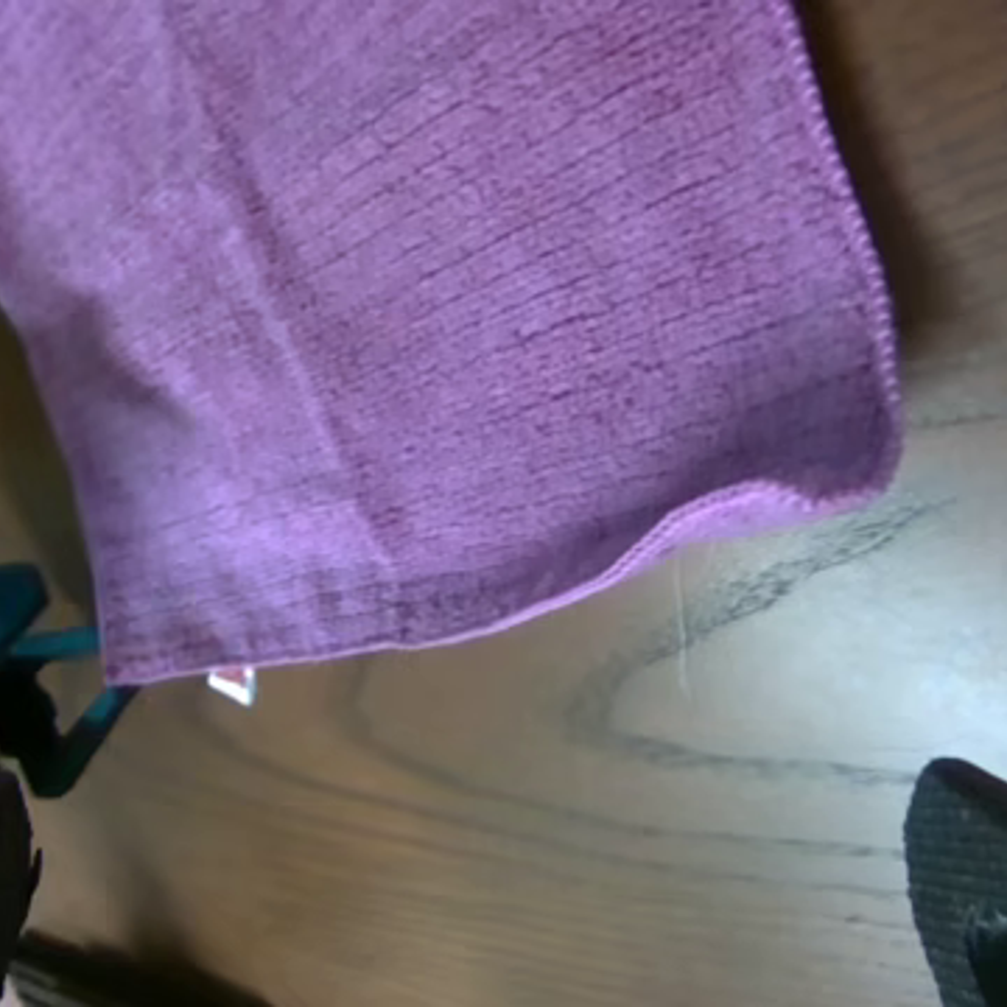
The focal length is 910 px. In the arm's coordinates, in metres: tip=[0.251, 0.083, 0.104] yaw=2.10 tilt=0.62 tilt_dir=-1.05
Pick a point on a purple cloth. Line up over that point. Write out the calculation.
Purple cloth: at (429, 264)
Going straight down, the gripper lands at: (757, 523)
Offset right in the picture ≈ -0.092 m
Offset up in the picture ≈ 0.033 m
Picture right, in the arm's axes = (cos(yaw), sin(yaw)) = (cos(2.10), sin(2.10)) = (-0.505, 0.863)
Picture up, in the arm's axes = (-sin(yaw), cos(yaw)) = (-0.863, -0.505)
Move = offset right × picture right + offset up × picture up = -0.092 × (-0.505, 0.863) + 0.033 × (-0.863, -0.505) = (0.018, -0.096) m
New position = tip + move = (0.251, 0.083) + (0.018, -0.096) = (0.269, -0.013) m
Distance to move = √(0.018² + (-0.096)²) = 0.098 m
Lined up before moving (within 0.02 m)? 0.098 ≥ 0.02, so no
